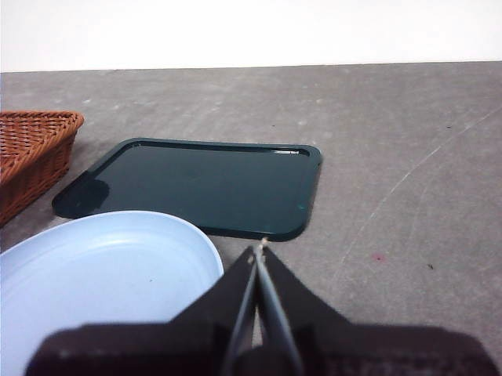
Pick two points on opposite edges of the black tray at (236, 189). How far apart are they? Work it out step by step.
Real span: about 26.8 cm
Opposite edges: (71, 183), (312, 193)
Span in pixels = sqrt((312 - 71)^2 + (193 - 183)^2) = 241 px
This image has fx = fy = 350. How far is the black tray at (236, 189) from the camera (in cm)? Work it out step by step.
Depth = focal length * real span / span in pixels = 350 * 26.8 / 241 = 38.9 cm
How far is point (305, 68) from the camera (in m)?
0.705
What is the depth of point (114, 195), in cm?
37.7
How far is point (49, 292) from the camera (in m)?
0.280
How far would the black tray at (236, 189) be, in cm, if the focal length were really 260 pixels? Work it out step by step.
Depth = focal length * real span / span in pixels = 260 * 26.8 / 241 = 28.9 cm
